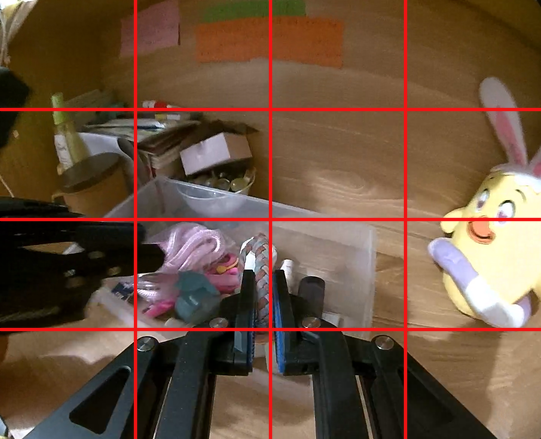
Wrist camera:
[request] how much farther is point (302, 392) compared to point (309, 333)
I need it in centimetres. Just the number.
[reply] 8.0
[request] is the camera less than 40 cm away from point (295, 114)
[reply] Yep.
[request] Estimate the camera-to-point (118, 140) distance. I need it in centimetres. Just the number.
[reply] 21.8
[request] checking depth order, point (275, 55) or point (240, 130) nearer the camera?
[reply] point (275, 55)
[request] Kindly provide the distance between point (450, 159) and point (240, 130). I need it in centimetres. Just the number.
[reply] 29.0
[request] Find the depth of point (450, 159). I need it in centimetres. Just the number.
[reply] 23.6
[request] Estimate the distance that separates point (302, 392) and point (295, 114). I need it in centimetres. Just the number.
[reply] 30.9
